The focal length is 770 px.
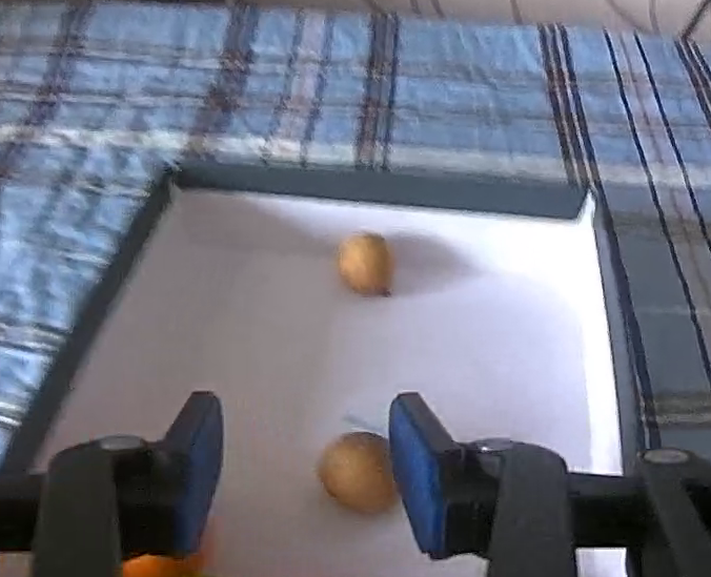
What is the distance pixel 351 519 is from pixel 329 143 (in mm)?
212

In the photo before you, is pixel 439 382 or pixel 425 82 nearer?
pixel 439 382

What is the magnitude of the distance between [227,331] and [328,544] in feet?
0.321

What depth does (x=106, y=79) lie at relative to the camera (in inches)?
16.98

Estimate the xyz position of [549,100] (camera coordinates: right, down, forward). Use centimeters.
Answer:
(10.7, -10.1, 40.9)

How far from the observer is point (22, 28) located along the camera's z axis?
17.58 inches

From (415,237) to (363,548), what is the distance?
131 mm

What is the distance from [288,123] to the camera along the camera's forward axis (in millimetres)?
402

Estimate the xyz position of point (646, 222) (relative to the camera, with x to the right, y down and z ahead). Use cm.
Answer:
(13.2, -2.8, 33.7)

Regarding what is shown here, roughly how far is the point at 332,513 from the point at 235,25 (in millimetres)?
321

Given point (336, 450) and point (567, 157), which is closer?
point (336, 450)

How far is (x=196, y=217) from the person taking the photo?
31.3 cm

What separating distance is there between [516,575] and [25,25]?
0.481m

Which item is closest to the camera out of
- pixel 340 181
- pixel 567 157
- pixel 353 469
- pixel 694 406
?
pixel 353 469

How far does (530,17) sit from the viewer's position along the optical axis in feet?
1.922

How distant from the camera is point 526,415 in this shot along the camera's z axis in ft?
0.851

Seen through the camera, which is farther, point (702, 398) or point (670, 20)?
point (670, 20)

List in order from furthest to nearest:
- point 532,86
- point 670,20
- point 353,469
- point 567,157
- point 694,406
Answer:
point 670,20
point 532,86
point 567,157
point 694,406
point 353,469

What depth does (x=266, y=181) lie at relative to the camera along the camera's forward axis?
0.309 m

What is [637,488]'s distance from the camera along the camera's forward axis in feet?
0.284

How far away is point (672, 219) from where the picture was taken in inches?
13.30

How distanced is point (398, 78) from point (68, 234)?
0.201 meters

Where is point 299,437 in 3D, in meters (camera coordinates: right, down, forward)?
(-0.018, 0.049, 0.255)
